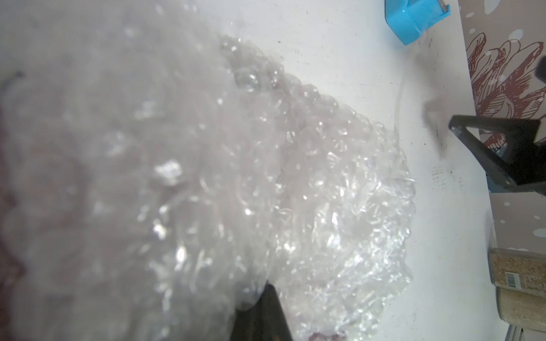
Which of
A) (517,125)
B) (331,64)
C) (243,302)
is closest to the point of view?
(243,302)

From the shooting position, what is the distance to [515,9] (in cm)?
45.0

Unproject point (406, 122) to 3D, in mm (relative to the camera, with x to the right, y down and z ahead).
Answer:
(135, -46, 238)

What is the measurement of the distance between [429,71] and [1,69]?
0.380 meters

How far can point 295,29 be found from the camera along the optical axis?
0.140 meters

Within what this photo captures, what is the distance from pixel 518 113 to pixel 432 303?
45.3 cm

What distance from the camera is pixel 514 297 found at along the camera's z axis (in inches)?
15.04

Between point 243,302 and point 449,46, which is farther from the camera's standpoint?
point 449,46

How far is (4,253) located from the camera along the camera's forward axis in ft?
0.189

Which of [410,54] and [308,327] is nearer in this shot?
[308,327]

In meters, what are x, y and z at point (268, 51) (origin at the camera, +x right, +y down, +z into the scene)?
(-0.003, -0.062, 0.123)

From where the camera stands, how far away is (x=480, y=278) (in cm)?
35.7

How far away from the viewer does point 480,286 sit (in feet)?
1.156

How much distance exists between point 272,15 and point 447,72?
13.57 inches

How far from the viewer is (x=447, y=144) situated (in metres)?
0.317

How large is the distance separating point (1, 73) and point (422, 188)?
12.13 inches

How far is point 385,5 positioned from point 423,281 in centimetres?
26.1

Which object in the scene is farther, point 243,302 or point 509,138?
point 509,138

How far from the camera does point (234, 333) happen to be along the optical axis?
0.223 ft

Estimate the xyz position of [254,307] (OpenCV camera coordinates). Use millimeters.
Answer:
(-7, 47, 81)

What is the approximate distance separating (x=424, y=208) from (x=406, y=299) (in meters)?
0.093

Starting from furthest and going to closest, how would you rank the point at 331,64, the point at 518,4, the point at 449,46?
the point at 518,4, the point at 449,46, the point at 331,64

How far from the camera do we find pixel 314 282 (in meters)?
0.114
